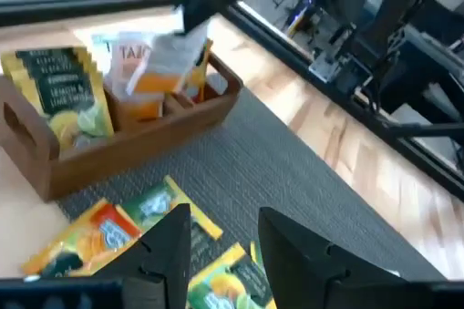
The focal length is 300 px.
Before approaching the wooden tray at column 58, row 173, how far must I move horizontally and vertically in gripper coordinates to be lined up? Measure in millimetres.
left 114mm / down 21mm
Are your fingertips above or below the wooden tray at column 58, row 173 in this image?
below
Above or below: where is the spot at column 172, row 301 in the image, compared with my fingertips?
below
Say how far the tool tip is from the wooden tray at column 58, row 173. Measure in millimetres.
153mm
